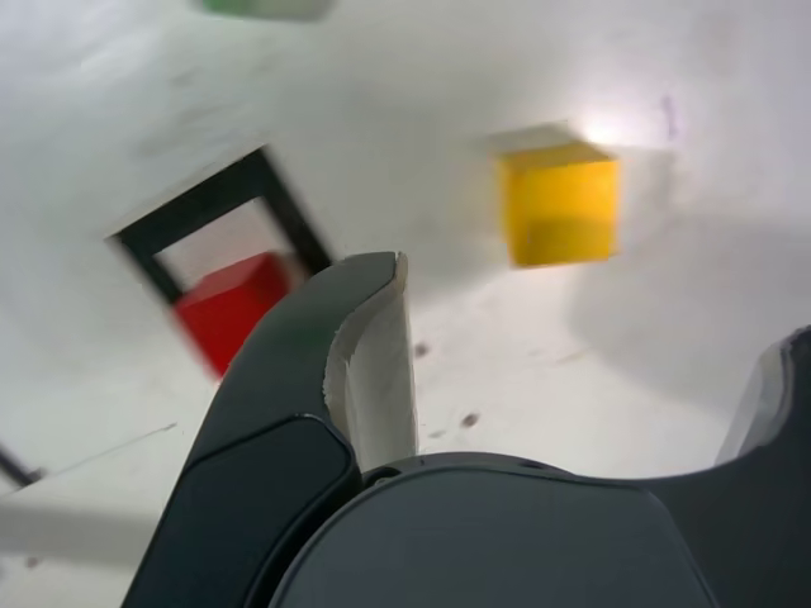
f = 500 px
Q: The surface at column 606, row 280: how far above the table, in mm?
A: 0 millimetres
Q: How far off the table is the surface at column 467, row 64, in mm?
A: 0 millimetres
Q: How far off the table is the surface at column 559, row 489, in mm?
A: 184 millimetres
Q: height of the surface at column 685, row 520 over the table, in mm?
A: 188 millimetres
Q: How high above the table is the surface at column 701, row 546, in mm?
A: 191 millimetres
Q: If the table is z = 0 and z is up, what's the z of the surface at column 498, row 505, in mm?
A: 186 millimetres
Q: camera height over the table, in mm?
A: 227 millimetres
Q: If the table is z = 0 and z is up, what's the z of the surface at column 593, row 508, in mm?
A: 187 millimetres
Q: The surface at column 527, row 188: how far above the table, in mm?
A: 37 millimetres
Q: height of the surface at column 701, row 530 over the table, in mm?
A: 189 millimetres
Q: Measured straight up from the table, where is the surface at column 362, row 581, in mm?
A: 194 millimetres
